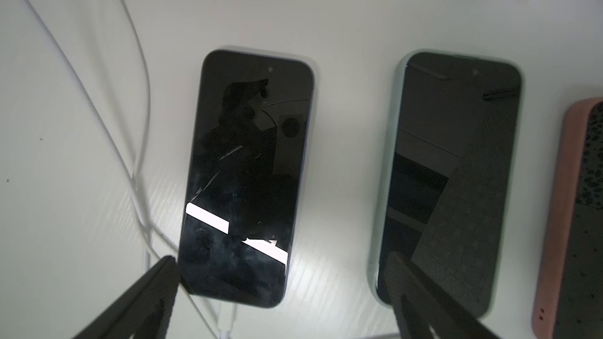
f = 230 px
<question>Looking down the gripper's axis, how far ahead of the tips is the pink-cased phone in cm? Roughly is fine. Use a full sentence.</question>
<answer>Only counting the approach direction, the pink-cased phone is forward of the fingertip plane by 3 cm.</answer>
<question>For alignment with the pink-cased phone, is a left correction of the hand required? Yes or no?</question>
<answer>no</answer>
